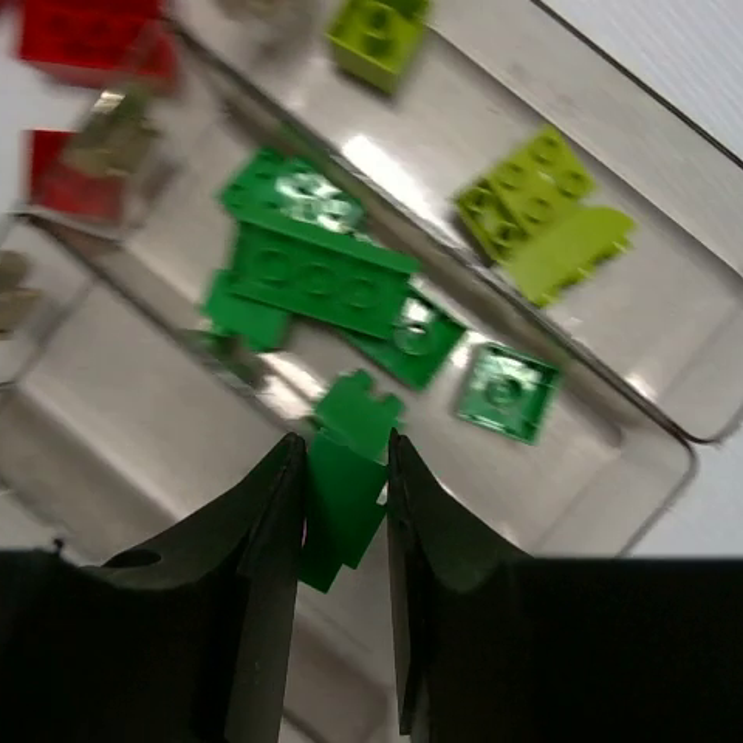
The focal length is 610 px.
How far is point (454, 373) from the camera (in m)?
0.256
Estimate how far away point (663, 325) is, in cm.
25.0
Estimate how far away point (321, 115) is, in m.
0.254
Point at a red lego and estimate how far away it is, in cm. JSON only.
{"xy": [61, 189], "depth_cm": 21.1}
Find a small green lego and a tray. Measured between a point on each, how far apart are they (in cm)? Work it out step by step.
Small green lego: pixel (508, 387), depth ~ 24.2 cm
Tray: pixel (729, 277), depth ~ 24.8 cm
Gap across the image ~ 10.3 cm
Depth gap = 24.8 - 24.2 = 0.6 cm
Straight-line distance = sqrt(gap across the image**2 + depth gap**2) = sqrt(10.3**2 + 0.6**2) = 10.3 cm
